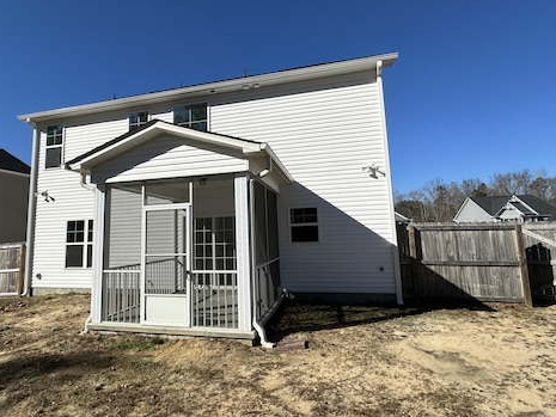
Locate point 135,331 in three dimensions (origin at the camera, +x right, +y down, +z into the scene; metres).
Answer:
(-2.61, 2.23, 5.55)

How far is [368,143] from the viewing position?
826 cm

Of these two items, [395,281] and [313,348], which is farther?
[395,281]

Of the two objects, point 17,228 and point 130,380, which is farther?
point 17,228

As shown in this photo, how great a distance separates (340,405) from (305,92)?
7419 mm

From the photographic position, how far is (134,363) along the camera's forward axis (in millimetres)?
4446

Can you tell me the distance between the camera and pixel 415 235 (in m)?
8.45

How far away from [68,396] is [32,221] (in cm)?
863

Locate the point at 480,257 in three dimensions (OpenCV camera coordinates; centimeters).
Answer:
(485, 116, 813)

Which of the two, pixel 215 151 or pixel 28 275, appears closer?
pixel 215 151

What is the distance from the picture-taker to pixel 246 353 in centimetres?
483

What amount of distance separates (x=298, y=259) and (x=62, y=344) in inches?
213

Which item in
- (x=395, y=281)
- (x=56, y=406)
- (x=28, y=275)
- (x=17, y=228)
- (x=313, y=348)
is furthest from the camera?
(x=17, y=228)

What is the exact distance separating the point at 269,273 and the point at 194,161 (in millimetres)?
2962

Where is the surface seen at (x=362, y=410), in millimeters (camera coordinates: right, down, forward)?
(831, 2029, 3320)

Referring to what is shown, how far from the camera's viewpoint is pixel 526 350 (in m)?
5.05

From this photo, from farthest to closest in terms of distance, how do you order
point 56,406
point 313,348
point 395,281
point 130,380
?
point 395,281, point 313,348, point 130,380, point 56,406

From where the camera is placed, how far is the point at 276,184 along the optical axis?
25.5ft

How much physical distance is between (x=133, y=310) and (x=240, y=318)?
274cm

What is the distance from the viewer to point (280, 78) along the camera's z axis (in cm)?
850

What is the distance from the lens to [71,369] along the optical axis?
421 cm

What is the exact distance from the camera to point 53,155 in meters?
9.99

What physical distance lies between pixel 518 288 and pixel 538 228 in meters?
1.48
